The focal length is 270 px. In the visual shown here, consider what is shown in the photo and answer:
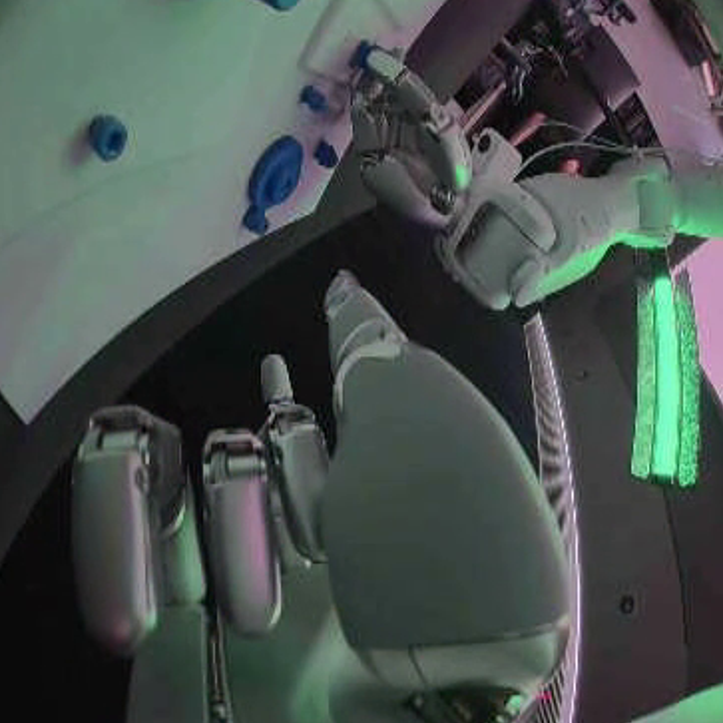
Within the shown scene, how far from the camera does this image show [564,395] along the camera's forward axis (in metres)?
1.513

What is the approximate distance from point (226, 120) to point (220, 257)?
12.8 centimetres

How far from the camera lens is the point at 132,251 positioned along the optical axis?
0.130 m

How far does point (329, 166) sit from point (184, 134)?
18.4 centimetres

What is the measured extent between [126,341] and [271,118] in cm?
19.1

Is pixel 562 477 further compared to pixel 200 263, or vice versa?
pixel 562 477

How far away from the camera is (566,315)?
1871mm

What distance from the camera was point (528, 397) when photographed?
1750 mm

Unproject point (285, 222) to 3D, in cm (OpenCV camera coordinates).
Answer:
(-9.6, -14.7, 32.8)

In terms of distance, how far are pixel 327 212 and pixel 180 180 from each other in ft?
1.208

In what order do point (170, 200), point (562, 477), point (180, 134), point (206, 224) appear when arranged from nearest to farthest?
point (180, 134), point (170, 200), point (206, 224), point (562, 477)

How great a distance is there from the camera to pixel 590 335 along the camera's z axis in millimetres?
1563

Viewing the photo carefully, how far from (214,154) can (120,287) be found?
0.310ft

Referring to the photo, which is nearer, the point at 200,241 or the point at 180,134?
the point at 180,134

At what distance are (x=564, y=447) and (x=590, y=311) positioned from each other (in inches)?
39.18

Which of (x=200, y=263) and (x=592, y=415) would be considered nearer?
(x=200, y=263)

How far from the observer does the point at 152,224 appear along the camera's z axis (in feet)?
0.438

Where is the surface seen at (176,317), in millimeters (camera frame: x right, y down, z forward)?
(-197, -43, 247)

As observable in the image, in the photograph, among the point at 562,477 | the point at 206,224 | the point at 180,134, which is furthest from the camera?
the point at 562,477

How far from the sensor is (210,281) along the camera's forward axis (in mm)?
272

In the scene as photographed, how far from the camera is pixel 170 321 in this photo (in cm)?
23.9

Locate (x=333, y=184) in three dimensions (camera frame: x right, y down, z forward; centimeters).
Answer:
(-4.2, -22.7, 39.8)

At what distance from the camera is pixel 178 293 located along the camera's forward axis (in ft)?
0.747
